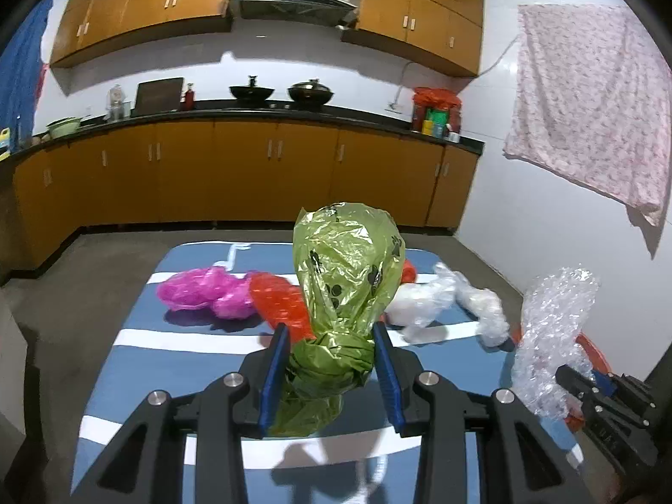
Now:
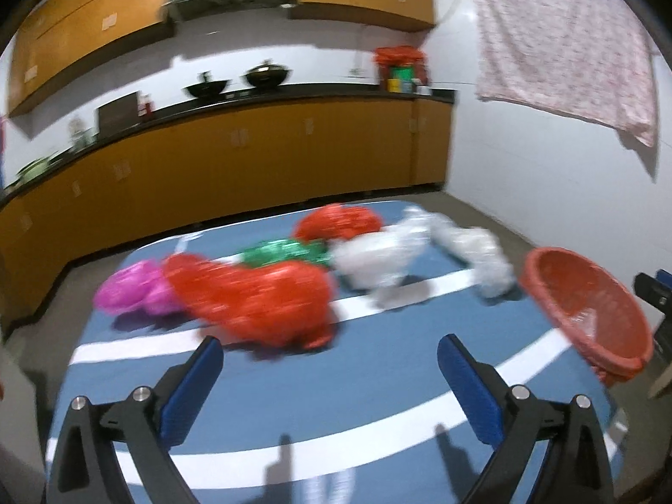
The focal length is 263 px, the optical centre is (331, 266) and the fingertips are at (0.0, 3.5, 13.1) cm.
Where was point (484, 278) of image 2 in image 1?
[487, 331]
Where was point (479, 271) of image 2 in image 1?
[484, 325]
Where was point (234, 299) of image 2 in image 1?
[306, 320]
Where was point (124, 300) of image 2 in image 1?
[190, 299]
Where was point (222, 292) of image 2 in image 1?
[299, 313]
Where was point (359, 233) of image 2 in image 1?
[403, 281]
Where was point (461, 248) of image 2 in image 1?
[474, 304]
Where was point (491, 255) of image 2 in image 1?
[496, 315]
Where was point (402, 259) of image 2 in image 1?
[434, 309]
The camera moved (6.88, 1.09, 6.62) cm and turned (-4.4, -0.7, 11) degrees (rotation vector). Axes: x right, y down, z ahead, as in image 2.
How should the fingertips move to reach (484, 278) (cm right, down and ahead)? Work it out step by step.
Same point in image 1: (487, 331)
Lens distortion: too large to triangulate
Depth by eye ≈ 23.8 cm
Right of the camera ≈ 15.8 cm
Down from the camera ≈ 1.2 cm
Offset = (right, down, depth) − fingertips = (15.8, 1.2, 23.8) − (0.0, 3.5, 13.1) = (15.8, -2.3, 10.7) cm
Would the fingertips close on that exact spot? no
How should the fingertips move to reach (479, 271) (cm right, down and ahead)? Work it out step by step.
Same point in image 1: (484, 325)
Lens distortion: too large to triangulate
Depth by eye ≈ 24.2 cm
Right of the camera ≈ 15.3 cm
Down from the camera ≈ 0.5 cm
Offset = (right, down, depth) − fingertips = (15.3, 0.5, 24.2) − (0.0, 3.5, 13.1) = (15.3, -3.0, 11.1) cm
Would the fingertips close on that exact spot? no
